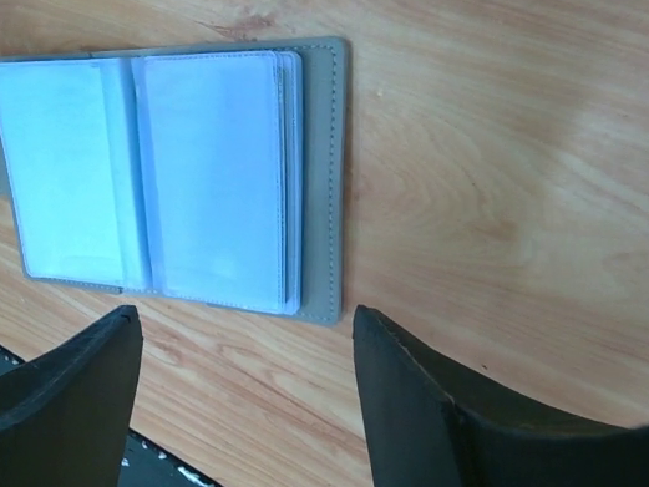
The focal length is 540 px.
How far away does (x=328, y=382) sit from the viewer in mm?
220

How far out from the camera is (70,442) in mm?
82

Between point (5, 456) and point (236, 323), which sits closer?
point (5, 456)

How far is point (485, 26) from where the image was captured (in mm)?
167

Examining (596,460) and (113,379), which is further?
(113,379)

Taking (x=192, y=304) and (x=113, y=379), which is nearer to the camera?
(x=113, y=379)

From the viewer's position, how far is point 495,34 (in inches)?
6.56

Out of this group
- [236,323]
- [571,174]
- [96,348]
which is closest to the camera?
[96,348]

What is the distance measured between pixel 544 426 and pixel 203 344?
184 millimetres

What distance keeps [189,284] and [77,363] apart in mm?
119

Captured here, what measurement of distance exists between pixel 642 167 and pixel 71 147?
0.20 m

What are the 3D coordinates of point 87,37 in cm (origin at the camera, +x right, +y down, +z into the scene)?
(-9.6, -8.3, 20.5)

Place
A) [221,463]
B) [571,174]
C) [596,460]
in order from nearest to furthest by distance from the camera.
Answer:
[596,460]
[571,174]
[221,463]

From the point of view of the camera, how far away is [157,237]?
208 millimetres

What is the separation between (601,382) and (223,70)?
6.40 inches

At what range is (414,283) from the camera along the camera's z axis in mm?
196

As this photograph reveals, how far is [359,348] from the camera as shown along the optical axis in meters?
0.14

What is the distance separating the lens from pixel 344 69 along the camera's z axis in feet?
0.59

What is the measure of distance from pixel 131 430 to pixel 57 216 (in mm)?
121

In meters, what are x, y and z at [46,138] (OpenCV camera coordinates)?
(-0.113, -0.043, 0.204)

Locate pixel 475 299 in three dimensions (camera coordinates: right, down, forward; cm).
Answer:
(5.1, 1.9, 19.2)

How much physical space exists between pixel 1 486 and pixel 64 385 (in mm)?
24

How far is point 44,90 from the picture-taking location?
0.20m
